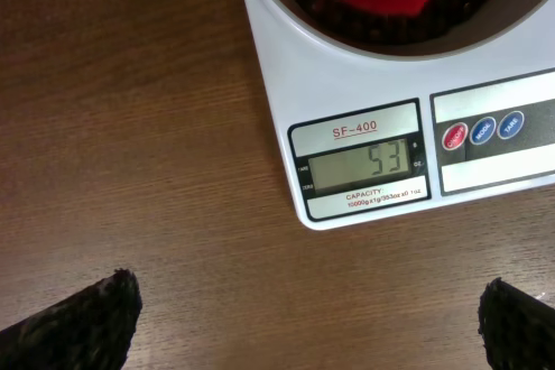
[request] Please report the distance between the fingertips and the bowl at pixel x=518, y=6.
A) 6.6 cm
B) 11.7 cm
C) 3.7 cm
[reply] B
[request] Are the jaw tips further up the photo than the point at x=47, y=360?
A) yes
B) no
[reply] A
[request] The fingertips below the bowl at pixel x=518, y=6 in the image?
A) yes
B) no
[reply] A
